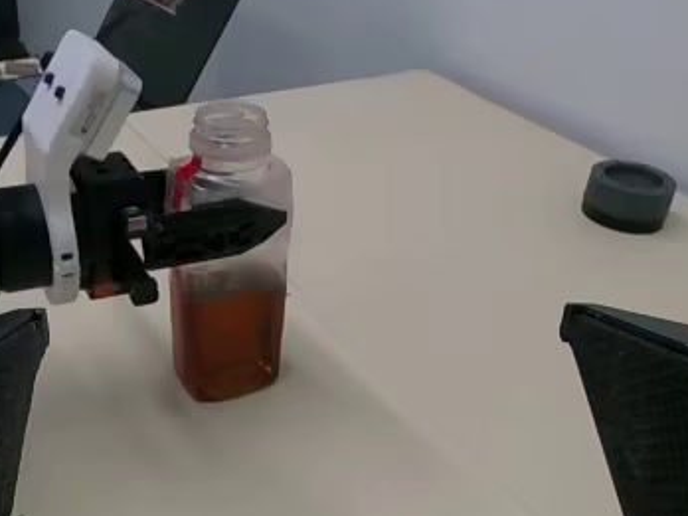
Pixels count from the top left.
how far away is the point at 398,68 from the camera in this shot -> From the lens, the point at 398,68 is about 87.3 cm away.
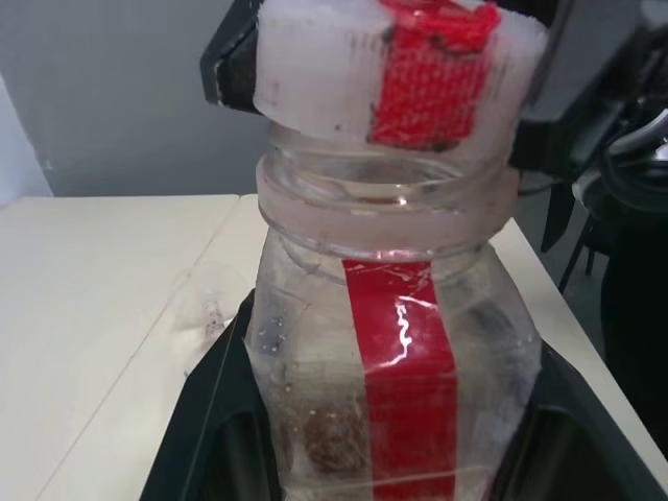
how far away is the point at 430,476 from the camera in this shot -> From the lens, the point at 430,476 is about 6.1 cm away.
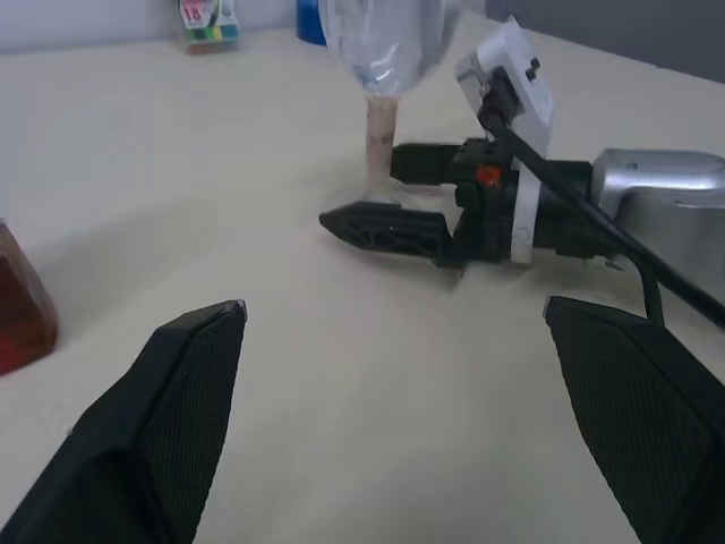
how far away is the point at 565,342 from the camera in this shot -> From the lens, the point at 565,342 is about 9.4 cm away.
